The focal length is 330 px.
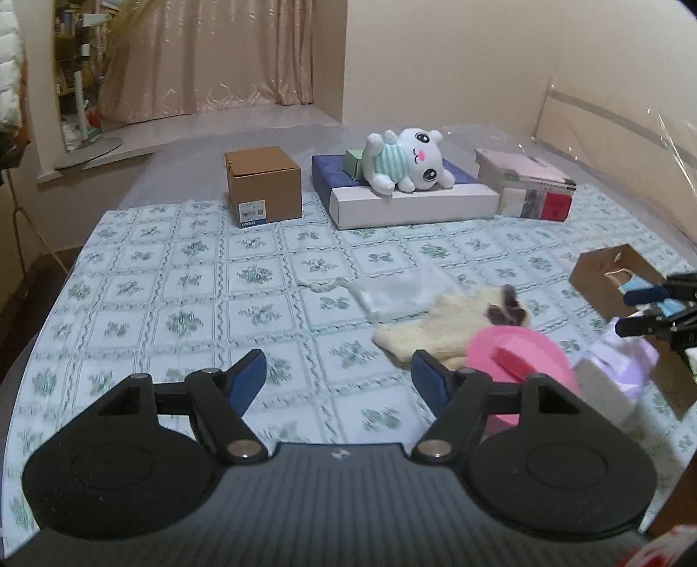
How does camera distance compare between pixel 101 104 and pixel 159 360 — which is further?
pixel 101 104

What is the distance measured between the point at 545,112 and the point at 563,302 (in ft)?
5.508

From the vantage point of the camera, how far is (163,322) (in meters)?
0.375

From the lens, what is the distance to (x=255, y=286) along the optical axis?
0.448 m

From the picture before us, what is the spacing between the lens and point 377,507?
0.042 m

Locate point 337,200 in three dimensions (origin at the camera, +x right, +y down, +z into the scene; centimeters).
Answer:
(-0.4, -13.2, 55.8)

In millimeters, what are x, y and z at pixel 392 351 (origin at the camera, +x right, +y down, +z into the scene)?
(58, 84, 354)

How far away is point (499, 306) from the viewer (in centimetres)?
34.2

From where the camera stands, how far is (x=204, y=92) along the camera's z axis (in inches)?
64.73

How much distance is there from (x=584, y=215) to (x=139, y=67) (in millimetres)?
2317

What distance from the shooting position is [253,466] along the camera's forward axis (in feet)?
0.173

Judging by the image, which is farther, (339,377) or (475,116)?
(475,116)

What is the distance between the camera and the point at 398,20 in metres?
1.070

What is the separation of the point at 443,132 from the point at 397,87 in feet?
0.946

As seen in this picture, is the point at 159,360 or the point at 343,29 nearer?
the point at 159,360

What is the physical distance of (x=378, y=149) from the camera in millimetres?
546

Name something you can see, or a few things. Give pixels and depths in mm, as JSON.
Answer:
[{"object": "cloth", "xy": [427, 336], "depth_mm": 350}, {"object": "small cardboard box", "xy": [264, 186], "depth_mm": 548}, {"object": "white plush rabbit", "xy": [403, 160], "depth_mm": 559}]

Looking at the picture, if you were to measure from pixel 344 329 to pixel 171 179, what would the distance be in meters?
0.664
